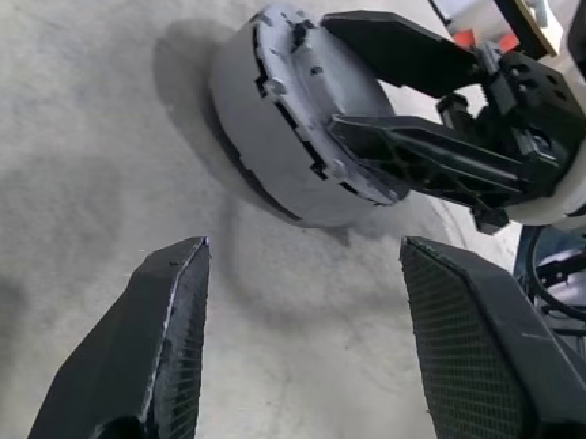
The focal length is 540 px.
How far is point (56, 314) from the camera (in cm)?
8.6
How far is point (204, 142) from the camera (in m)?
0.17
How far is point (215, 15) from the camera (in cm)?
21.3
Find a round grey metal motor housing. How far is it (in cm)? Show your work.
Pixel: (283, 76)
Edges: (235, 36), (382, 204)
Size in pixels = √((382 - 235)² + (204 - 36)²) = 223 px
True size ≈ 8.0 cm
Depth = focal length × true size / size in pixels = 540 × 8.0 / 223 = 19.4 cm
